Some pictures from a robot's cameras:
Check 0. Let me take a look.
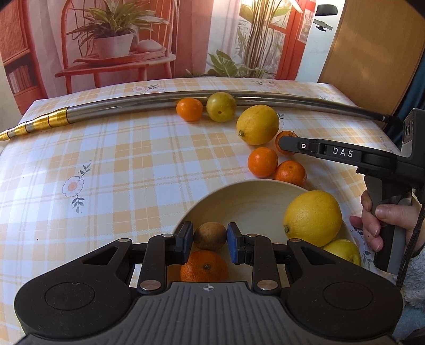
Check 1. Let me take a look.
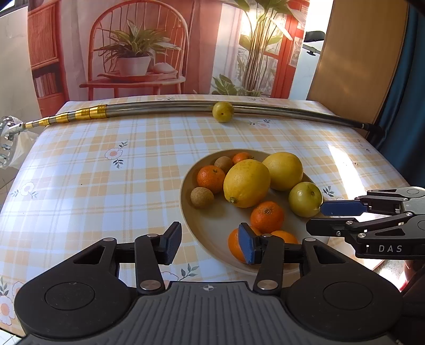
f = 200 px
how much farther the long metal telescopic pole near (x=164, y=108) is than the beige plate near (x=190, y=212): 7.3 inches
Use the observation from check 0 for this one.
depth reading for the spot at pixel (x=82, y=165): 8.7 inches
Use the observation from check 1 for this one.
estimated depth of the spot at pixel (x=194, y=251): 8.0 inches
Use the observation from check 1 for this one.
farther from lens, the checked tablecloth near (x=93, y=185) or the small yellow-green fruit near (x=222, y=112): The small yellow-green fruit
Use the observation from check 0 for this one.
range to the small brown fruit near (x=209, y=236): 5.3 inches
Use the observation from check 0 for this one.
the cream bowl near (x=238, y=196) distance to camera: 7.7 inches
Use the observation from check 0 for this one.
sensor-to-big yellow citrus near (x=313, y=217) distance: 5.9 inches
